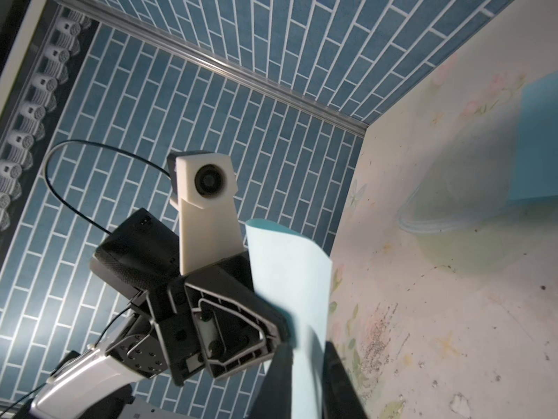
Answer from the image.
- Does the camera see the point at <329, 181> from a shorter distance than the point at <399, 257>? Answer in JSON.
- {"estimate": false}
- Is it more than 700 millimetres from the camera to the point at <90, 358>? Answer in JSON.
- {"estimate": false}
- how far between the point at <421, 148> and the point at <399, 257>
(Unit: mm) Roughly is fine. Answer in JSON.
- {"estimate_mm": 181}
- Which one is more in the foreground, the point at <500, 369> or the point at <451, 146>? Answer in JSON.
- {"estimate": "point at <500, 369>"}
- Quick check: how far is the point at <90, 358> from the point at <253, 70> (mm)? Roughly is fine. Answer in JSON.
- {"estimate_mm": 717}
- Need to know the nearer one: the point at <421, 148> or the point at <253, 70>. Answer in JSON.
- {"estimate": "point at <421, 148>"}
